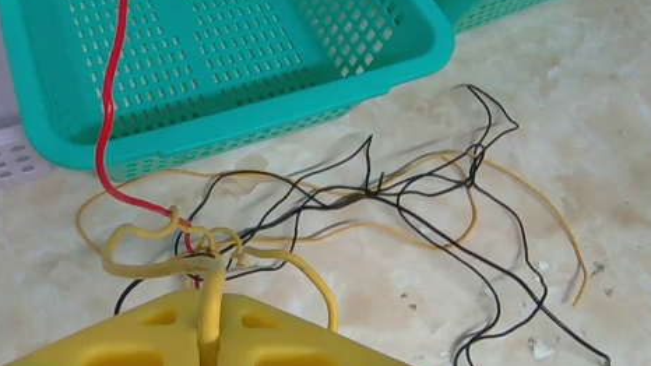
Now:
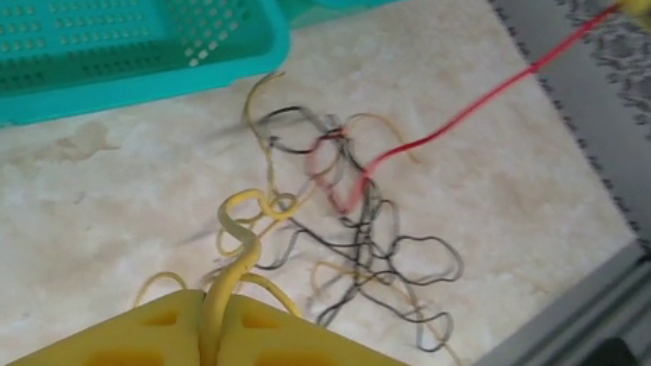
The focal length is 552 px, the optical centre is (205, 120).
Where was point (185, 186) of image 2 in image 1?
[357, 214]
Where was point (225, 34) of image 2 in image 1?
[380, 44]
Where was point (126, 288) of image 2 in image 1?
hidden
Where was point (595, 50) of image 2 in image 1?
out of view
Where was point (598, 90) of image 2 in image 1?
out of view
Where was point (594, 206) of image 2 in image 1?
out of view
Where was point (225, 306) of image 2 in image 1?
on the gripper
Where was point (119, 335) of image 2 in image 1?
on the gripper
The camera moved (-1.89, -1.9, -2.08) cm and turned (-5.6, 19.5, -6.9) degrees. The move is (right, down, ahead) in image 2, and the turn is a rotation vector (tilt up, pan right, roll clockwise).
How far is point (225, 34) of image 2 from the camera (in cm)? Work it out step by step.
Match in image 1: (380, 44)
Lens distortion: small
Without the rotation = (380, 44) rotated by (5.6, -19.5, 6.9) degrees = (199, 3)
Disparity in y = 3 - 34 = -31 px
Pixels from centre = 3 - 120 = -117 px
Depth = (focal length · move down - pixels from centre · move ahead) / disparity = (552 · (-1.9) - (-117) · (-2.08)) / (-31) = (-1048.8 - 243.36) / (-31) = -1292.16 / (-31) = 41.7 cm
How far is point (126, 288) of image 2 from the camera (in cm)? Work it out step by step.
Match in image 1: hidden, so can't triangulate
Estimated depth ≈ 37.1 cm
